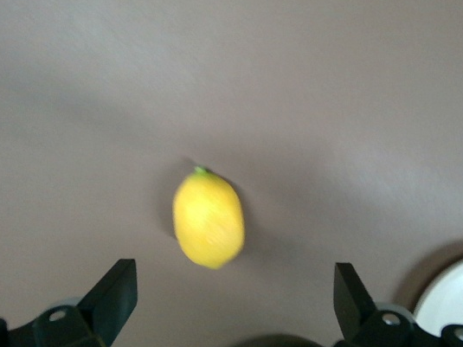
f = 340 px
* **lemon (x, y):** x=208, y=218
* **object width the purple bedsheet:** not in the image
